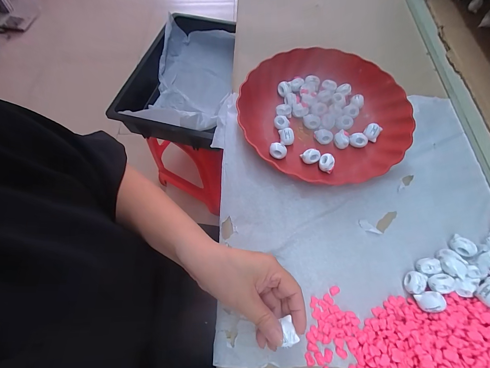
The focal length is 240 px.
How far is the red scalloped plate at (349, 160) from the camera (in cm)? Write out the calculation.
Opposite edges: (237, 118), (414, 118)
Physical size: about 26.5 cm
Size in the image = 414 - 237 = 177 px
Distance from the camera = focal length * physical size / size in the image = 240 * 26.5 / 177 = 35.9 cm
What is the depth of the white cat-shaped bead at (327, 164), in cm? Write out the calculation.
Opposite edges: (328, 153), (328, 173)
Physical size: about 2.9 cm
Size in the image = 173 - 153 = 20 px
Distance from the camera = focal length * physical size / size in the image = 240 * 2.9 / 20 = 34.8 cm
